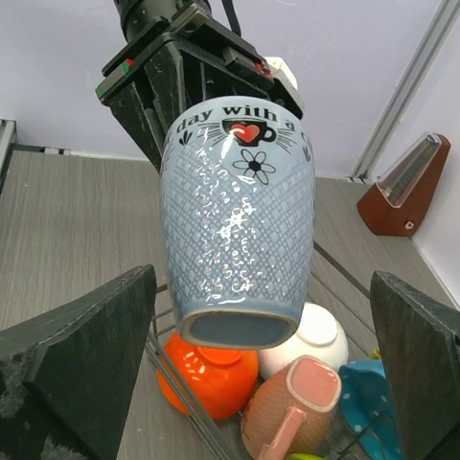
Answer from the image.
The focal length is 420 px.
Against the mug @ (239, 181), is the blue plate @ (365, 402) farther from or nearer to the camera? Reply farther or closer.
farther
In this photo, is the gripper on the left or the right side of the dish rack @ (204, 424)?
right
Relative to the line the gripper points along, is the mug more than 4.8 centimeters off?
no
